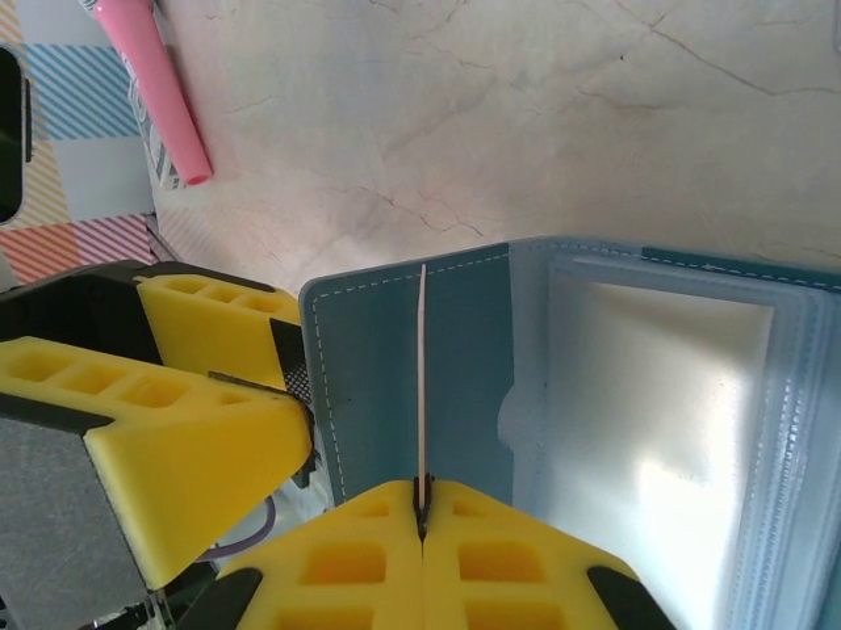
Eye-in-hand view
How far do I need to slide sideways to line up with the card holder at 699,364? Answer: 6.7 cm to the right
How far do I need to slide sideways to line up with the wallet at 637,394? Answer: 5.8 cm to the right
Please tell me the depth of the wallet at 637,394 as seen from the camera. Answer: approx. 13.8 cm
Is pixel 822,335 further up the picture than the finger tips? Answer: yes
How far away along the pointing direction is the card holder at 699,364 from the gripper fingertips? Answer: approx. 3.8 cm
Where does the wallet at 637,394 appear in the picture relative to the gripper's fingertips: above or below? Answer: above
